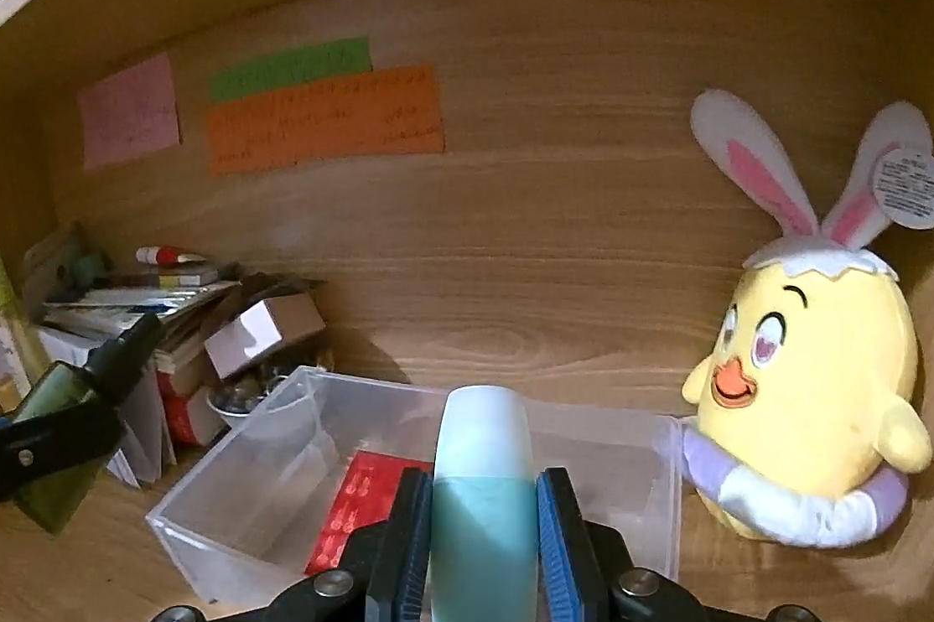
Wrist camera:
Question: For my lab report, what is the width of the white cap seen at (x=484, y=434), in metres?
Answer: Looks like 0.023 metres.

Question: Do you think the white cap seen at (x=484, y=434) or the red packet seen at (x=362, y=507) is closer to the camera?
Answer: I'd say the white cap.

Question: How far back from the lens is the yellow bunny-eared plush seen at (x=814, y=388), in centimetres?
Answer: It's roughly 21.8 centimetres from the lens.

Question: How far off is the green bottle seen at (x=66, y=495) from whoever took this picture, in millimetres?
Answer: Approximately 131 millimetres.

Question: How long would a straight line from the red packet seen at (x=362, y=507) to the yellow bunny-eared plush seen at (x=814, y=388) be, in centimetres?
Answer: Roughly 26.7 centimetres in a straight line.

